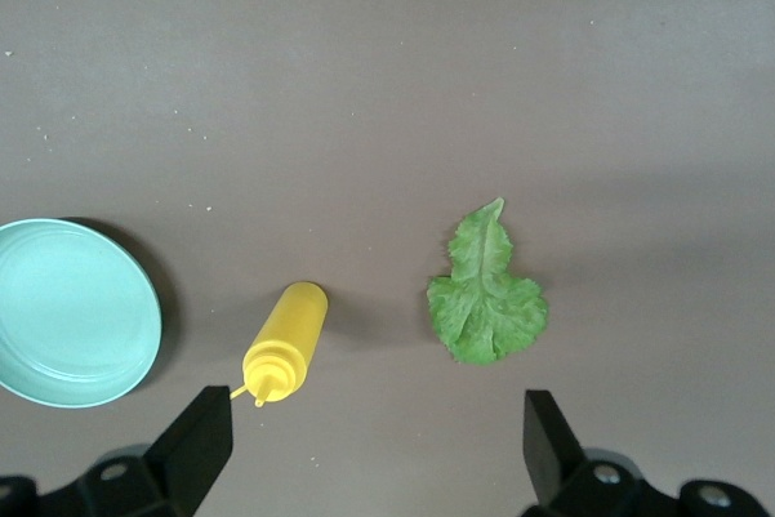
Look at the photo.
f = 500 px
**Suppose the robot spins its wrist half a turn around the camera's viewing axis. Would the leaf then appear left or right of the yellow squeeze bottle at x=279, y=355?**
left

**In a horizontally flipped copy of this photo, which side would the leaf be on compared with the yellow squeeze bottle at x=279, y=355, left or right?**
left

